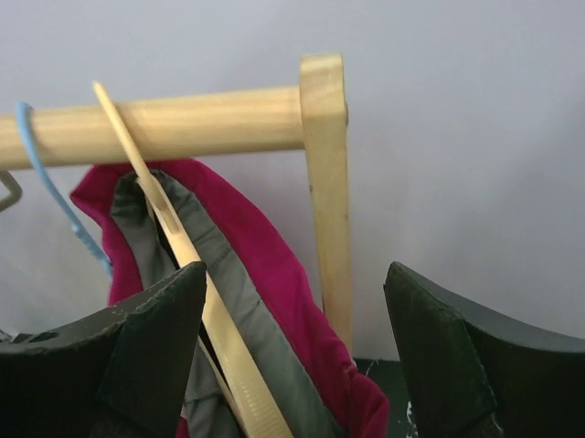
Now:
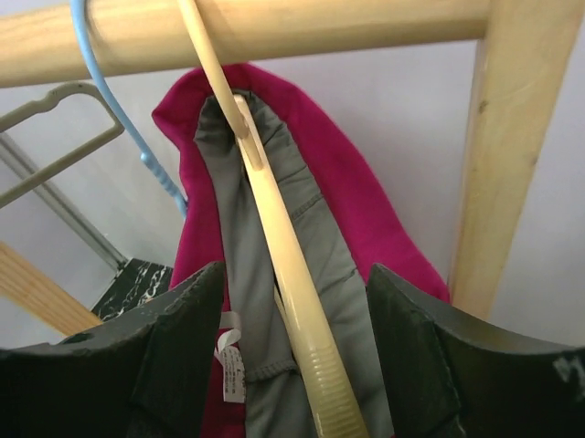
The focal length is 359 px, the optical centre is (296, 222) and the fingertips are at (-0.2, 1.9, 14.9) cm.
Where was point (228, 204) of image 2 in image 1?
[147, 267]
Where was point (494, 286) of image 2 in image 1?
[349, 300]
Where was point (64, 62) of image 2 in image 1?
[4, 159]
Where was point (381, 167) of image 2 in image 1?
[275, 219]
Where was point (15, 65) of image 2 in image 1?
out of view
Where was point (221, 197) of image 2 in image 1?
[140, 262]
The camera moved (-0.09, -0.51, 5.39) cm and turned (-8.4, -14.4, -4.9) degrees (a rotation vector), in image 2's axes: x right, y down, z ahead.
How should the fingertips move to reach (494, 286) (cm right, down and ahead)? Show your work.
In image 1: (349, 300)
Lens distortion: small
Without the rotation = (349, 300) rotated by (8.4, 14.4, 4.9) degrees = (439, 258)
Disparity in x = 439 − 494 = -55 px
Pixels from centre = 439 − 296 = 143 px
Depth = (focal length × move right − pixels from centre × move ahead) ÷ disparity = (359 × (-0.09) − 143 × 5.39) ÷ (-55) = (-32.31 − 770.77) ÷ (-55) = -803.08 ÷ (-55) = 14.6 cm
Right of the camera = (x − centre x) × depth ÷ focal length = (494 − 296) × 14.6 ÷ 359 = 8.1 cm
Down from the camera = (y − centre y) × depth ÷ focal length = (286 − 222) × 14.6 ÷ 359 = 2.6 cm
Offset = (right, down, depth) − fingertips = (8.1, 2.6, 14.6) − (-0.2, 1.9, 14.9) = (8.3, 0.7, -0.3) cm
Would the fingertips close on that exact spot? no
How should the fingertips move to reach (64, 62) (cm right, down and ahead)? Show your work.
In image 1: (4, 159)
Lens distortion: small
Without the rotation = (4, 159) rotated by (8.4, 14.4, 4.9) degrees = (130, 98)
Disparity in x = 130 − 64 = 66 px
Pixels from centre = 130 − 296 = -166 px
Depth = (focal length × move right − pixels from centre × move ahead) ÷ disparity = (359 × (-0.09) − (-166) × 5.39) ÷ 66 = (-32.31 − (-894.74)) ÷ 66 = 862.43 ÷ 66 = 13.1 cm
Right of the camera ≈ -8.6 cm
Down from the camera ≈ -6.0 cm
Offset = (right, down, depth) − fingertips = (-8.6, -6.0, 13.1) − (-0.2, 1.9, 14.9) = (-8.4, -7.9, -1.8) cm
Would the fingertips close on that exact spot? no
